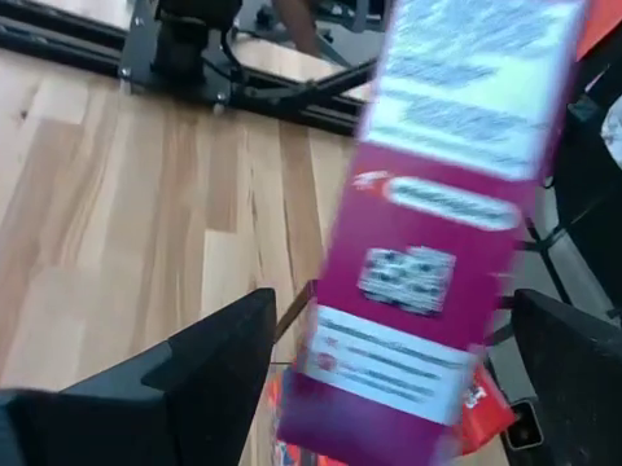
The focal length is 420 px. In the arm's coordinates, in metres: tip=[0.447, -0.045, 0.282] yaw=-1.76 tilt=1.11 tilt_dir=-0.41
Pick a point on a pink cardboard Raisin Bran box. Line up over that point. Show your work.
Pink cardboard Raisin Bran box: at (458, 135)
Where the gripper would land: (400, 309)
Gap right in the picture: about -0.009 m, ignoring height (the point only appears right of the landing spot because of the viewpoint)
Gap up in the picture: about 0.015 m
Picture right, in the arm's axes = (cos(yaw), sin(yaw)) = (cos(-1.76), sin(-1.76)) = (-0.188, -0.982)
Picture up, in the arm's axes = (-sin(yaw), cos(yaw)) = (0.982, -0.188)
Move = gap right * picture right + gap up * picture up = -0.009 * (-0.188, -0.982) + 0.015 * (0.982, -0.188) = (0.016, 0.006) m
Goal = tip + move = (0.447, -0.045) + (0.016, 0.006) = (0.463, -0.039) m
Length of the move = sqrt(0.016^2 + 0.006^2) = 0.017 m
Lined up to begin with (within 0.02 m)? 0.017 < 0.02, so yes
